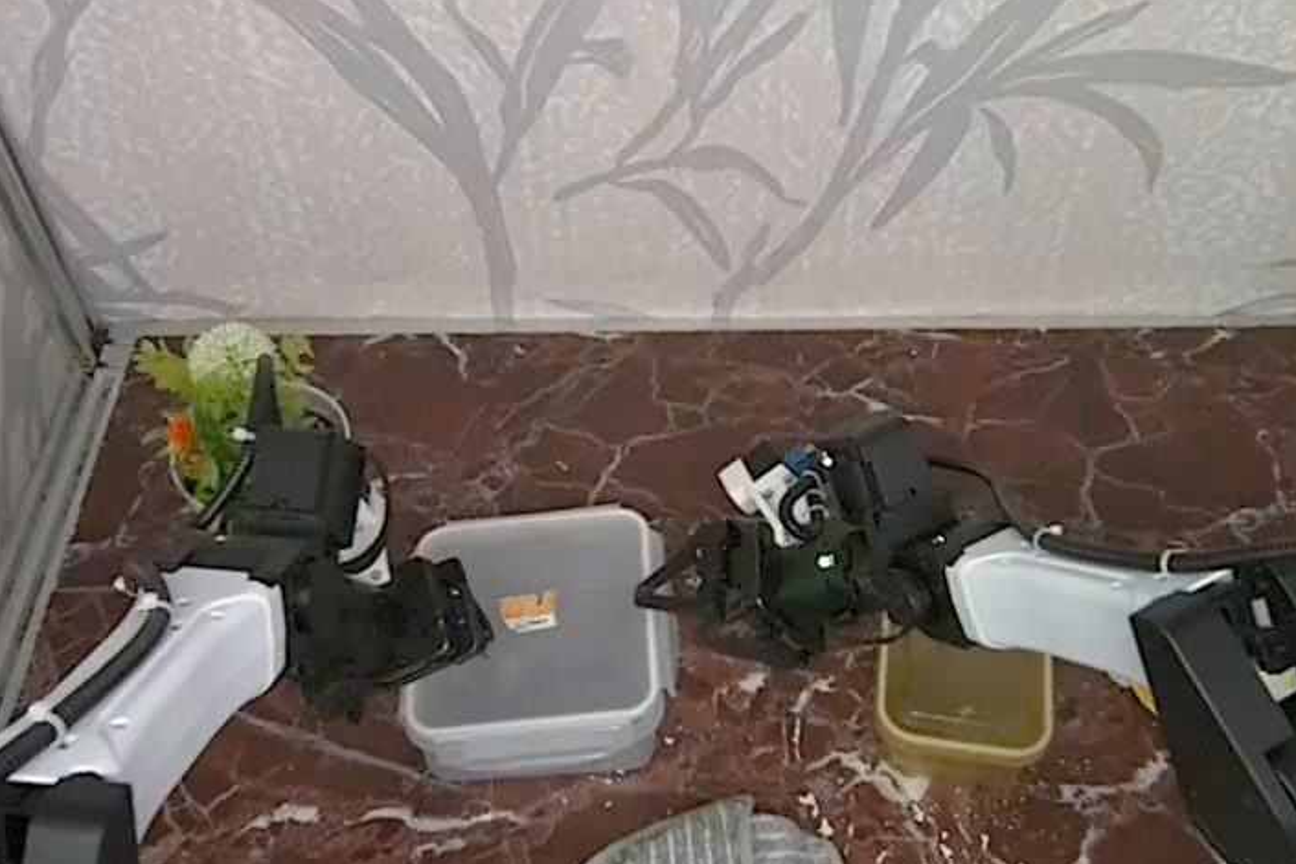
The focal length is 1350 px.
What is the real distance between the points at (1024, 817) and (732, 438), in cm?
39.4
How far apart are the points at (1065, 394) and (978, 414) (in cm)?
8.7
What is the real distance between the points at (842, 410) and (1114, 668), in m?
0.54
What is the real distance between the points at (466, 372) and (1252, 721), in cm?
78.9
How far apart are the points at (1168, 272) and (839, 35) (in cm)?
41.0
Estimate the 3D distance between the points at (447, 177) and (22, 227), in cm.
35.8
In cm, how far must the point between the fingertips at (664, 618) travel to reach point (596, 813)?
14.3
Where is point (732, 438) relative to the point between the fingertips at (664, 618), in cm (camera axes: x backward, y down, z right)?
-19.2, -13.0, 5.7
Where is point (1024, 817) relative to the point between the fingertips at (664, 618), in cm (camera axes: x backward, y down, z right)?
2.8, 13.4, 25.0
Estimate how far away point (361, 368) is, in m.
1.21
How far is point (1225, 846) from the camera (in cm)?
59.5
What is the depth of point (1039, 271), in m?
1.24
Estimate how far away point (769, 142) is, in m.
1.13
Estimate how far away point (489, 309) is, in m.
1.26
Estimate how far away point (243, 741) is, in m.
0.98
